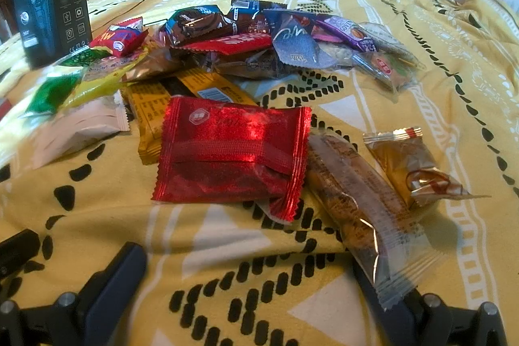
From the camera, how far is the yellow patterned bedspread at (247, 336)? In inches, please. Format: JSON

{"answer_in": 3.0}

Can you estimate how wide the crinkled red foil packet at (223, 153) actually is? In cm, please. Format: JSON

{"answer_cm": 4.7}

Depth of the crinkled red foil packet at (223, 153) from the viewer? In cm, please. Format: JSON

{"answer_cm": 11.0}

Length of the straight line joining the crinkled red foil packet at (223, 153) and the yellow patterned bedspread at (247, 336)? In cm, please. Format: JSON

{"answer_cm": 7.7}

